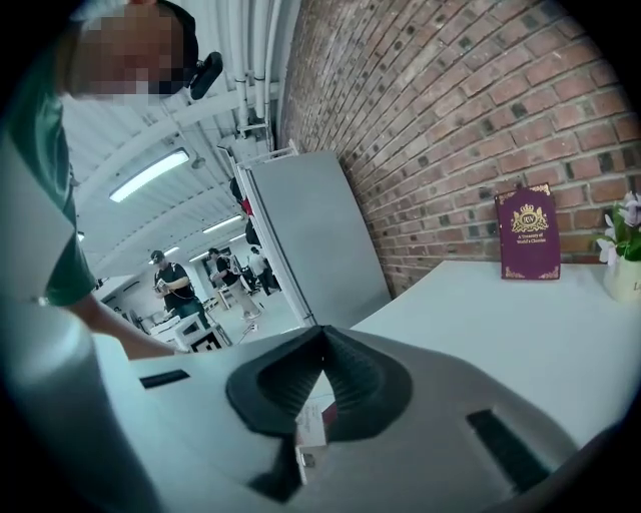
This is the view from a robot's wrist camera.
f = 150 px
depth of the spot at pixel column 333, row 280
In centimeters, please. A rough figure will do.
The spot at pixel column 333, row 280 sits about 79 cm away.
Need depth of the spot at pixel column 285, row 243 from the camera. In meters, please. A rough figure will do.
0.72 m.
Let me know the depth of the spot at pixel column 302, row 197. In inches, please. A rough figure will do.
Around 30 in.
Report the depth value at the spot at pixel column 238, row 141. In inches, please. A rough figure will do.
Its depth is about 62 in.
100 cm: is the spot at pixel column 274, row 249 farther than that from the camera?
No
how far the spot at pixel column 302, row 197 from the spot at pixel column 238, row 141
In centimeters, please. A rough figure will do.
That's roughly 173 cm.
